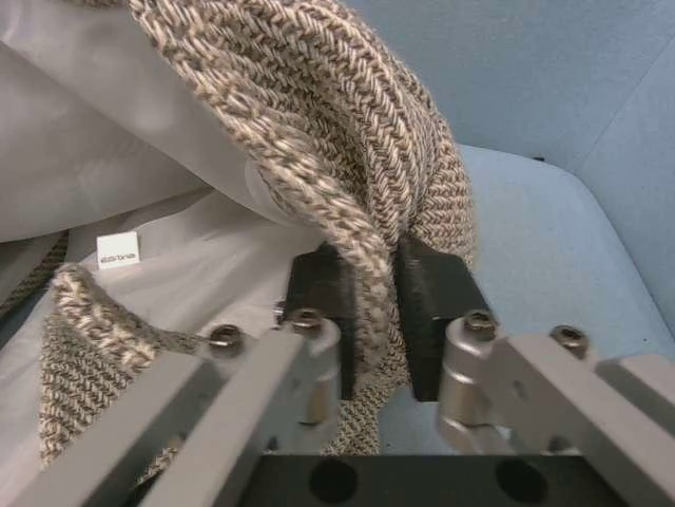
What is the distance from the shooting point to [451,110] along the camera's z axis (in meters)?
0.464

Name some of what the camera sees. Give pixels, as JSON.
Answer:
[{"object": "knit", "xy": [359, 190]}]
